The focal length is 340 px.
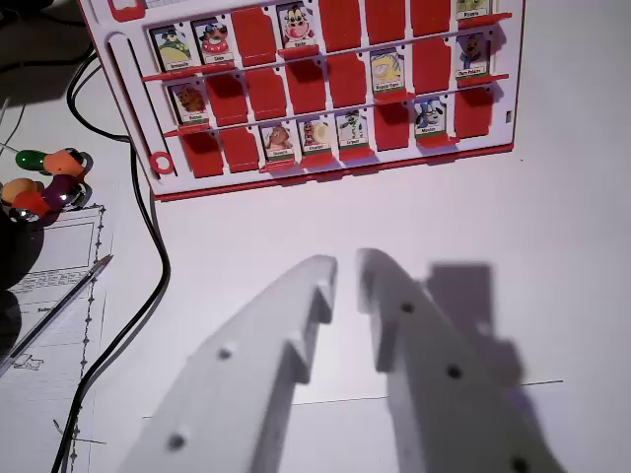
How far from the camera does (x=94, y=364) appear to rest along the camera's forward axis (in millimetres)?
267

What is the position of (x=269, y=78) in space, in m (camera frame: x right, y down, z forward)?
(-0.036, -0.111, 0.259)

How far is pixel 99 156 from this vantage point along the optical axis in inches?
13.26

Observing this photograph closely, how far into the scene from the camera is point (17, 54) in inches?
15.93

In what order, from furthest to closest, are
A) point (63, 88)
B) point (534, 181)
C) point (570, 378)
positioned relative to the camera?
1. point (63, 88)
2. point (534, 181)
3. point (570, 378)

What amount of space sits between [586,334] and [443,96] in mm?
201

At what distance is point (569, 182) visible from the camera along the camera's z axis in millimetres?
274

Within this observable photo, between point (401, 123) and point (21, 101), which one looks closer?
point (401, 123)

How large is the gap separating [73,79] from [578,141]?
0.502 metres

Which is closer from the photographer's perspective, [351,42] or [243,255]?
[351,42]

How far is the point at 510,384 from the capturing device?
234 mm

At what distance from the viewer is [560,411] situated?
225 millimetres

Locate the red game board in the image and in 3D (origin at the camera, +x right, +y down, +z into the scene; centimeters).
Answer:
(326, 84), at (0.8, -10.7, 26.1)

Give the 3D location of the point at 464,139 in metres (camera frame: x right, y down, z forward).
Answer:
(0.121, -0.069, 0.279)

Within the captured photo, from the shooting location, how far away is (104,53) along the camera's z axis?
9.87 inches

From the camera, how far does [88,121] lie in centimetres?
35.2

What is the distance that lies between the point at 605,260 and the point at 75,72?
53.6 centimetres

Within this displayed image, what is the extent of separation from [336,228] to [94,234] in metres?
0.218
